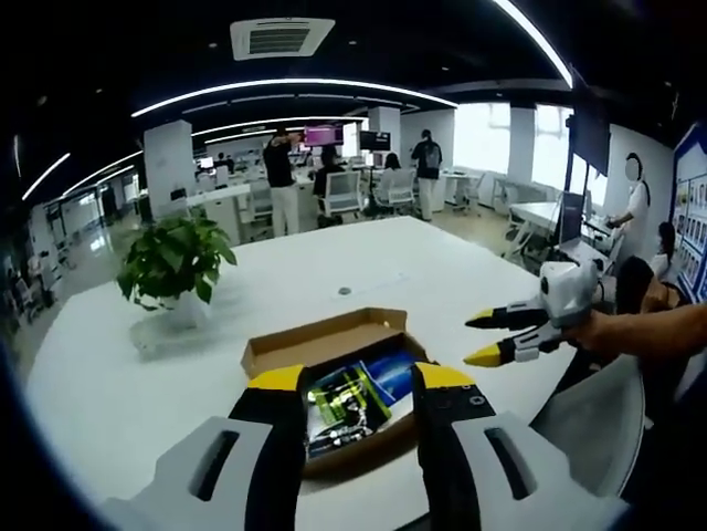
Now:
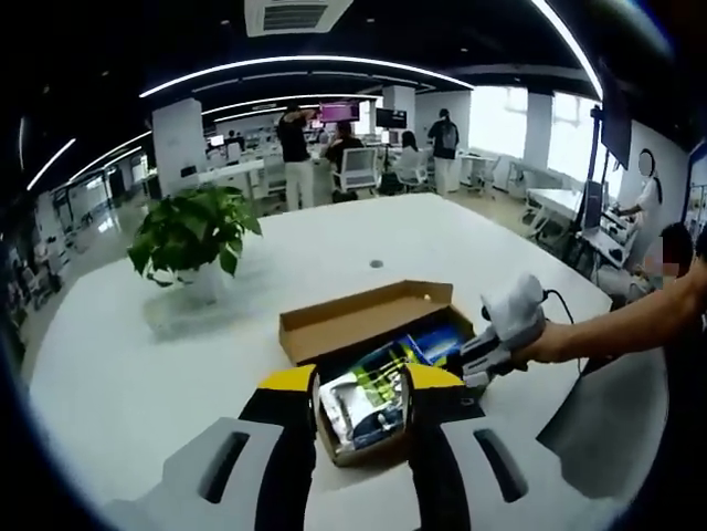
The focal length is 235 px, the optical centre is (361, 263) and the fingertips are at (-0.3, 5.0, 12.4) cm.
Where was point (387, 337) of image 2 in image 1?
[342, 362]
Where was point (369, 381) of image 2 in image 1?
[325, 401]
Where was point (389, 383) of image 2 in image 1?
[342, 403]
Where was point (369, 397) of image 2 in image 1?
[323, 416]
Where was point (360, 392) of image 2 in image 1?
[317, 410]
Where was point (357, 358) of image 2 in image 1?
[314, 381]
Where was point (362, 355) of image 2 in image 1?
[318, 378]
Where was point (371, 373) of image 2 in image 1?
[327, 393]
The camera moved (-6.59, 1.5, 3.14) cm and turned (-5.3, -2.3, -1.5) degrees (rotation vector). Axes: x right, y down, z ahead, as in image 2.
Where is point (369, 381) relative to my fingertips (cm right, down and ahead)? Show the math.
Same point in image 1: (325, 401)
Lens distortion: too large to triangulate
Depth by eye ~ 31.9 cm
Right of the camera ~ 1.1 cm
Down from the camera ~ 17.5 cm
From the fingertips = (right, down, depth) - fingertips = (1.1, 17.5, 31.9) - (-0.3, 5.0, 12.4) = (1.4, 12.5, 19.5) cm
Between the fingers? no
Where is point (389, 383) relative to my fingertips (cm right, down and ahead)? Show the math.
Same point in image 1: (342, 403)
Lens distortion: too large to triangulate
Depth by eye ~ 30.9 cm
Right of the camera ~ 4.0 cm
Down from the camera ~ 17.4 cm
From the fingertips = (right, down, depth) - fingertips = (4.0, 17.4, 30.9) - (-0.3, 5.0, 12.4) = (4.3, 12.4, 18.5) cm
Between the fingers? no
